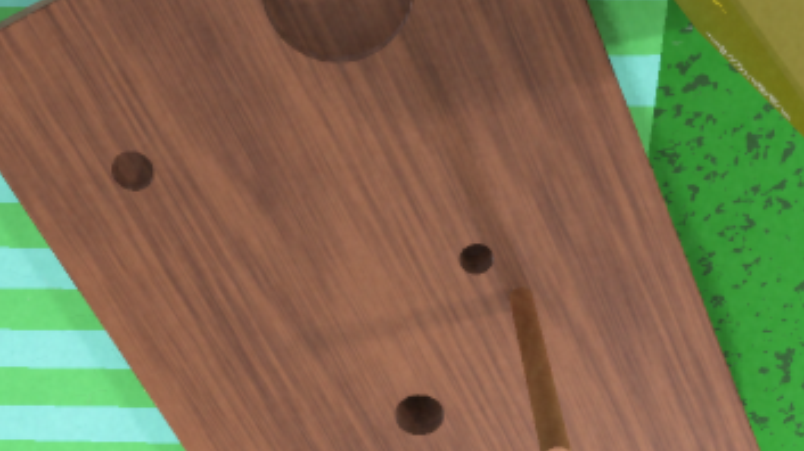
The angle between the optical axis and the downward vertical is 25 degrees.
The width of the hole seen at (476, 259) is 0.3 inches.
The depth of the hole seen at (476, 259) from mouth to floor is 0.4 inches.
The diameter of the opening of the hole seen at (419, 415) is 0.5 inches.
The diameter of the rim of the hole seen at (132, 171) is 0.4 inches.
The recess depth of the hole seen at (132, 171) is 0.2 inches.
